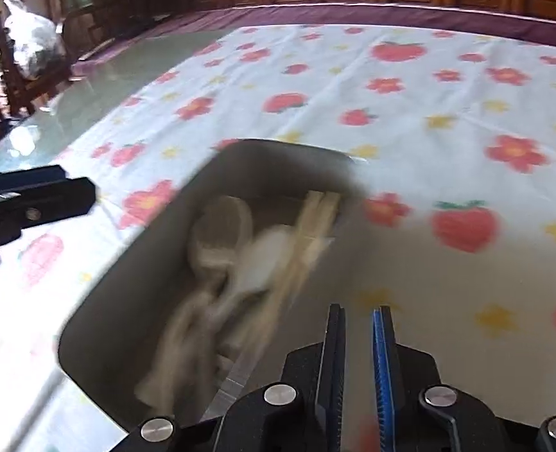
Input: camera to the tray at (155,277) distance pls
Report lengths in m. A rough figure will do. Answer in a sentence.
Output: From where the picture was taken, the tray at (155,277) is about 0.27 meters away.
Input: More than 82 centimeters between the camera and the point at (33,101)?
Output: Yes.
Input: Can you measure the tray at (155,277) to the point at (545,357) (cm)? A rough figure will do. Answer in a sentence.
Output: The distance of the tray at (155,277) from the point at (545,357) is about 25 centimeters.
